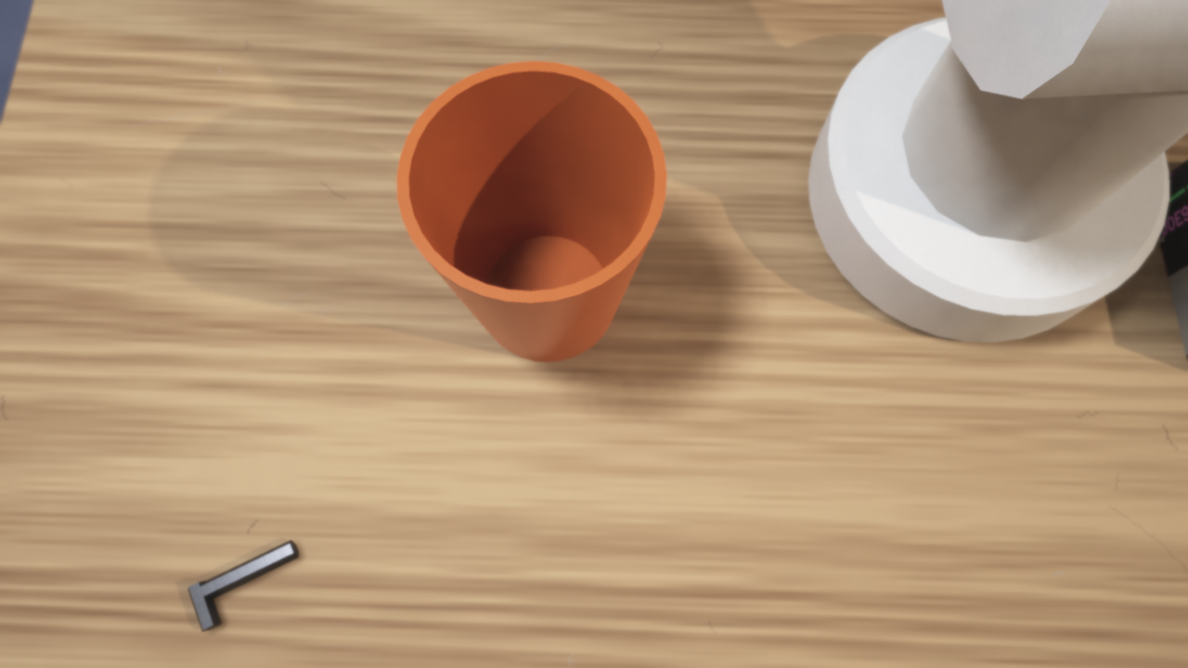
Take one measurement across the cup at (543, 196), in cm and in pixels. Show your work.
Actual size ~ 6.7 cm
Opposite edges: (445, 281), (643, 111)
Size in pixels = sqrt((643 - 445)**2 + (281 - 111)**2) = 261 px
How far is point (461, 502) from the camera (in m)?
0.277
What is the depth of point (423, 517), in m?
0.276
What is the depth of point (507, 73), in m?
0.227
